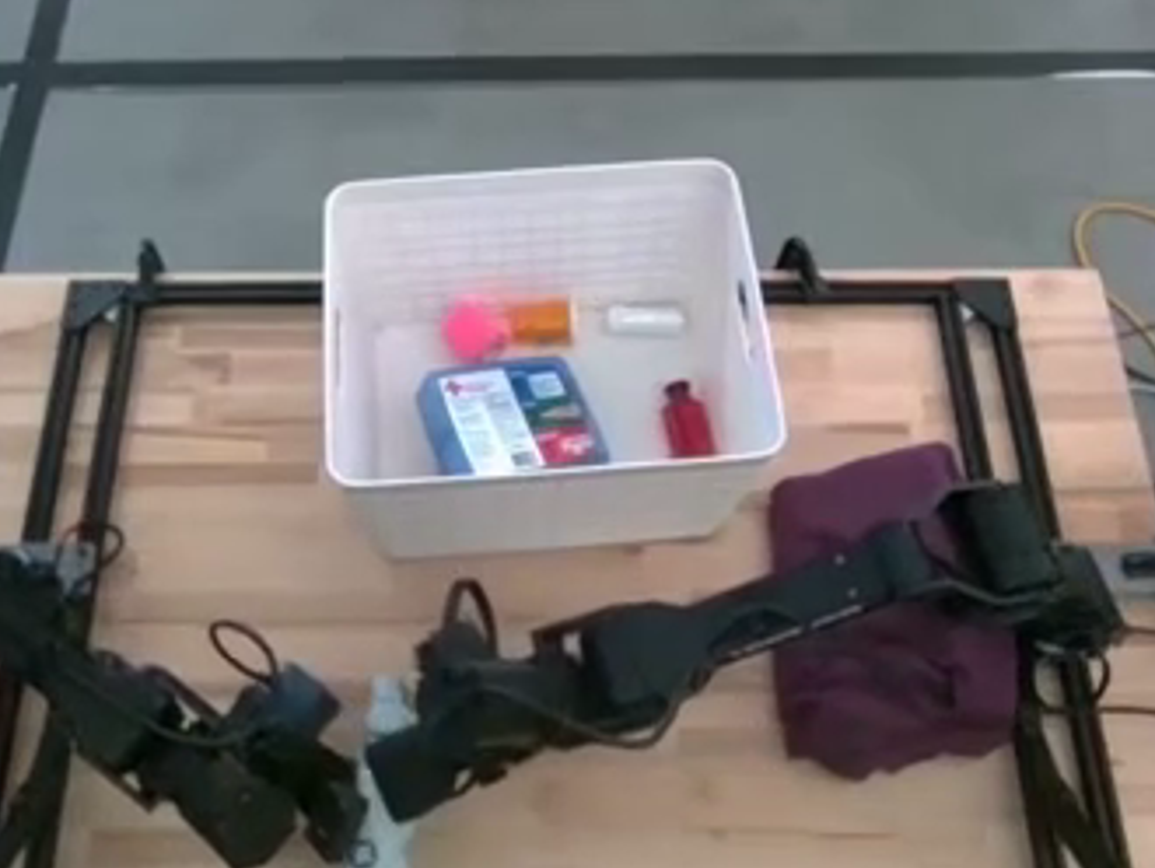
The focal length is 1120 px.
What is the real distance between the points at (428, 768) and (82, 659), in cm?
24.8
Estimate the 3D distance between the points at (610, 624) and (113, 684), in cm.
34.2
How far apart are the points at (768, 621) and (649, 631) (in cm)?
7.6
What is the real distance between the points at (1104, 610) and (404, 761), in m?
0.559
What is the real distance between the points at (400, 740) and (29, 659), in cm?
25.3
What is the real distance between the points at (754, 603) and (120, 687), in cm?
43.1
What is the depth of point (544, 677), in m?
0.734
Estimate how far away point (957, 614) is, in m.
0.696
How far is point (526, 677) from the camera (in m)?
0.724
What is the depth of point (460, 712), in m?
0.714
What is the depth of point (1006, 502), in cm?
70.5
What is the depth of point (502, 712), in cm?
71.2
